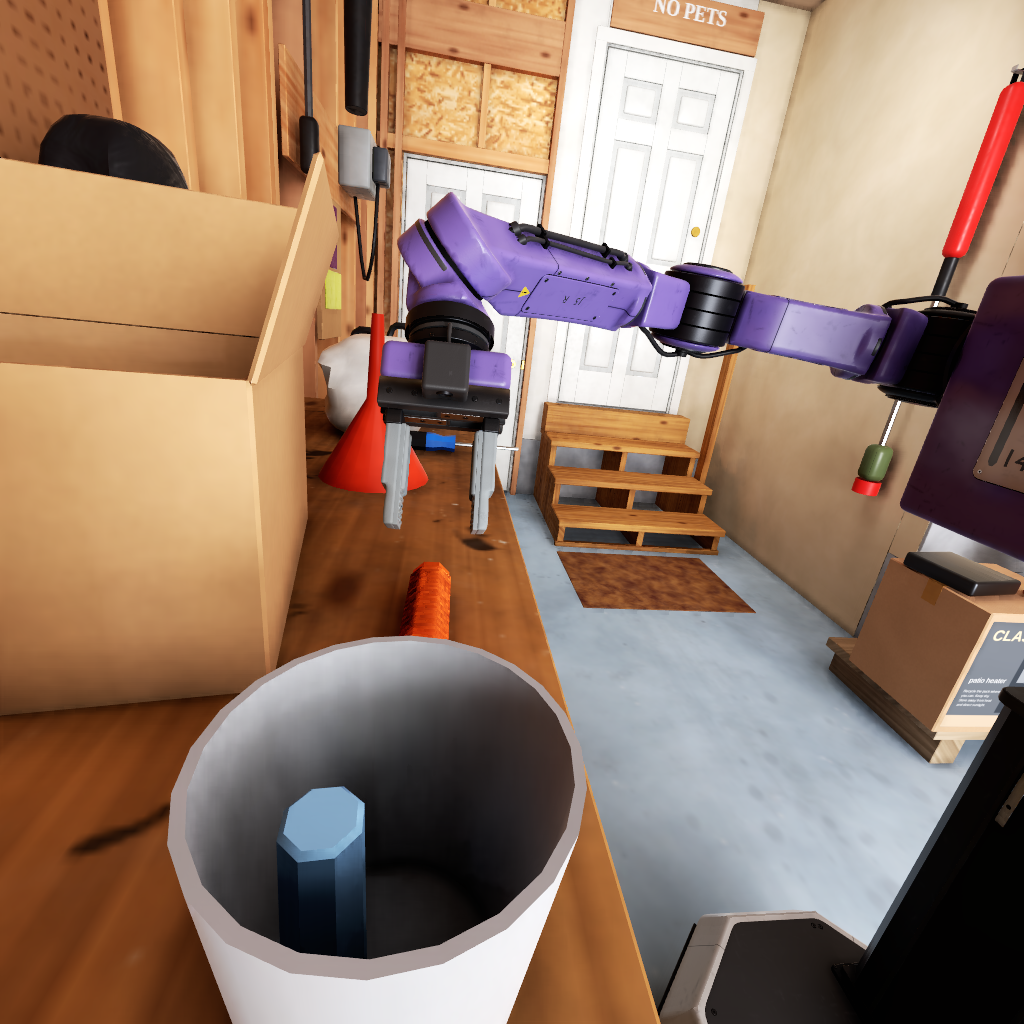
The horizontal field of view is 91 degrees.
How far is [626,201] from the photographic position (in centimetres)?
319.4

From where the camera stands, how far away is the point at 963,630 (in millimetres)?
1495

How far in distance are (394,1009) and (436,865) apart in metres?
0.116

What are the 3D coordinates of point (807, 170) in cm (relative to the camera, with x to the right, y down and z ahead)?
(169.2, -195.5, 288.8)

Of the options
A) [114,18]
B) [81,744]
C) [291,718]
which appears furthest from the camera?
[114,18]

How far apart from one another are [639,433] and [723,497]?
73.4 centimetres

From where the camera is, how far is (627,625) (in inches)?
87.97

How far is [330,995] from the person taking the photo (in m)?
0.089

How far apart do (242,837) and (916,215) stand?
3.061 m

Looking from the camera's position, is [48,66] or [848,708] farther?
[848,708]

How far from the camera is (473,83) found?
288.9 cm

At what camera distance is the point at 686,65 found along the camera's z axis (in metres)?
2.971

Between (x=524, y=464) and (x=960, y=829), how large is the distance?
3192 millimetres

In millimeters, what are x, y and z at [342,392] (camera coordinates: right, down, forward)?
(-268, -189, 797)

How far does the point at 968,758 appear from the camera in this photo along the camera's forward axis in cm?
169.4

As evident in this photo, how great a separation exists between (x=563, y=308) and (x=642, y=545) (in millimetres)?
2689

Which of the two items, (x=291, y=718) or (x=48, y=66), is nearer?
(x=291, y=718)

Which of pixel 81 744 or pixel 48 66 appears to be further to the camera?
pixel 48 66

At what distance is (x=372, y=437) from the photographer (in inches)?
24.09

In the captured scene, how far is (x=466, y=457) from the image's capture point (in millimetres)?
805

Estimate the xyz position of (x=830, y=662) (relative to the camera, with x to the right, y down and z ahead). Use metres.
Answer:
(1.353, 0.639, 2.142)

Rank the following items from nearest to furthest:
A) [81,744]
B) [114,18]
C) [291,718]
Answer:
[291,718], [81,744], [114,18]

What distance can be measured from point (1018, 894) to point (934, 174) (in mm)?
2673
